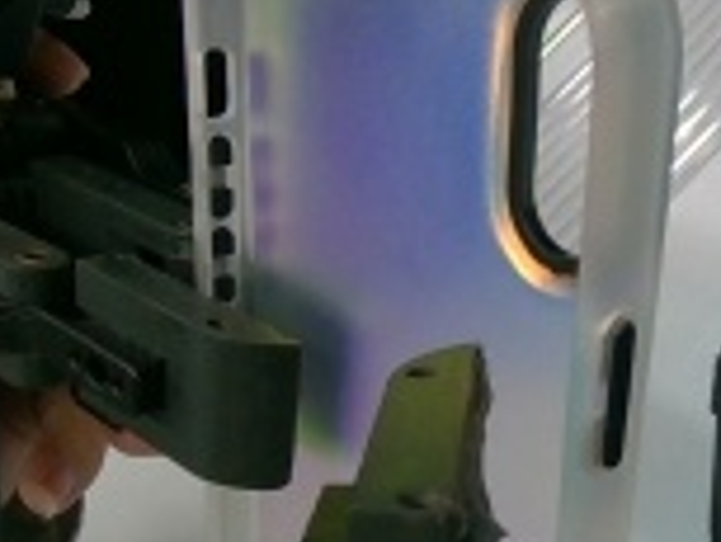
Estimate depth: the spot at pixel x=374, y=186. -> Roughly 132 mm.
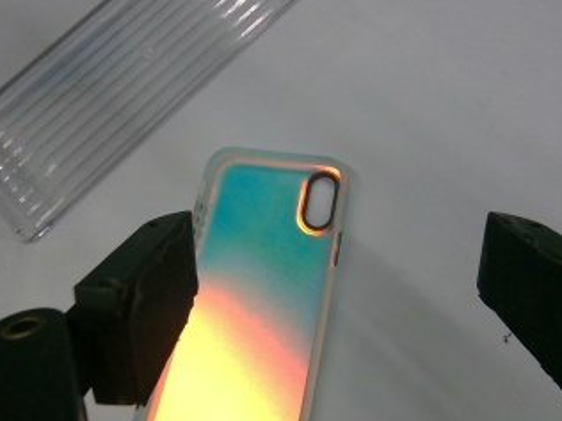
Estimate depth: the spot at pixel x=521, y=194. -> Roughly 170 mm.
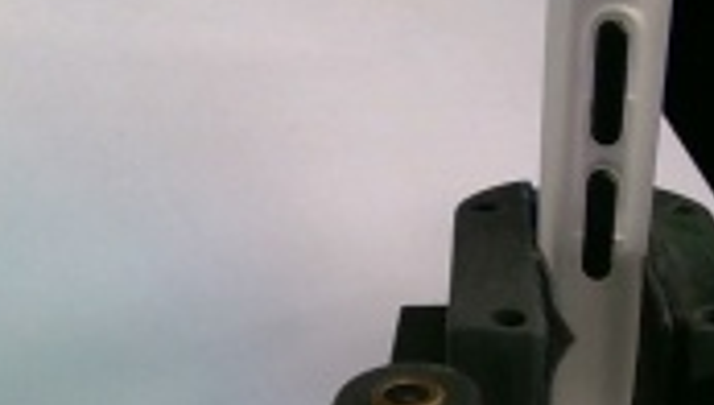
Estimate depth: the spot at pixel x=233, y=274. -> Roughly 244 mm.
